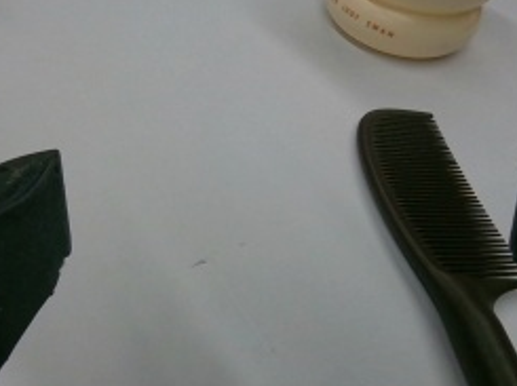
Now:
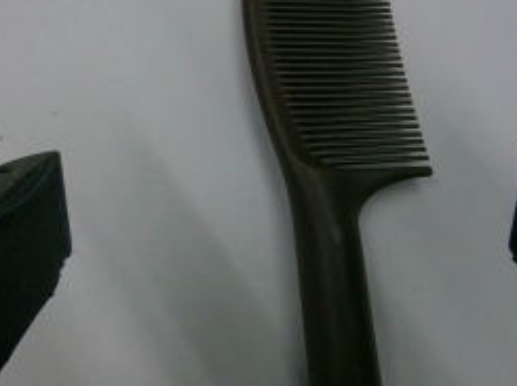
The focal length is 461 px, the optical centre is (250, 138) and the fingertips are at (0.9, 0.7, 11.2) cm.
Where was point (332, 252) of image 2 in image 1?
[483, 331]
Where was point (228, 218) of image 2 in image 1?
[389, 320]
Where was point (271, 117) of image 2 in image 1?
[406, 241]
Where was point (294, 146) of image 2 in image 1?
[430, 260]
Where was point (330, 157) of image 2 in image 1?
[458, 269]
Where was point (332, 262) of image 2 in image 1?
[484, 337]
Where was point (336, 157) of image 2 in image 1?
[463, 269]
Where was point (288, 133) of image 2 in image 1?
[423, 250]
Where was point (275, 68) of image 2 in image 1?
[400, 207]
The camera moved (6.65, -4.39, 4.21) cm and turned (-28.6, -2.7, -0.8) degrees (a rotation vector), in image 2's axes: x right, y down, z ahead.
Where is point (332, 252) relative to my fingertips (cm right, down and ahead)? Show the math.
Same point in image 1: (483, 331)
Lens distortion: small
With the camera's turn undone = (483, 331) rotated by (28.6, 2.7, 0.8) degrees = (491, 95)
Disparity in x = 491 - 332 = 159 px
Pixels from centre = 491 - 250 = 241 px
Depth = (focal length * move right - pixels from centre * move ahead) / disparity = (461 * 6.65 - 241 * 4.21) / 159 = (3065.65 - 1014.61) / 159 = 2051.04 / 159 = 12.9 cm
Right of the camera = (x - centre x) * depth / focal length = (332 - 250) * 12.9 / 461 = 2.3 cm
Down from the camera = (y - centre y) * depth / focal length = (252 - 138) * 12.9 / 461 = 3.2 cm
From the fingertips = (right, down, depth) - fingertips = (2.3, 3.2, 12.9) - (0.9, 0.7, 11.2) = (1.4, 2.5, 1.7) cm
Between the fingers? no
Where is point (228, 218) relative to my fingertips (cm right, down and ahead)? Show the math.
Same point in image 1: (389, 320)
Lens distortion: small
With the camera's turn undone = (389, 320) rotated by (28.6, 2.7, 0.8) degrees = (403, 84)
Disparity in x = 403 - 228 = 175 px
Pixels from centre = 403 - 250 = 153 px
Depth = (focal length * move right - pixels from centre * move ahead) / disparity = (461 * 6.65 - 153 * 4.21) / 175 = (3065.65 - 644.13) / 175 = 2421.52 / 175 = 13.8 cm
Right of the camera = (x - centre x) * depth / focal length = (228 - 250) * 13.8 / 461 = -0.7 cm
Down from the camera = (y - centre y) * depth / focal length = (218 - 138) * 13.8 / 461 = 2.4 cm
From the fingertips = (right, down, depth) - fingertips = (-0.7, 2.4, 13.8) - (0.9, 0.7, 11.2) = (-1.6, 1.7, 2.6) cm
Between the fingers? no
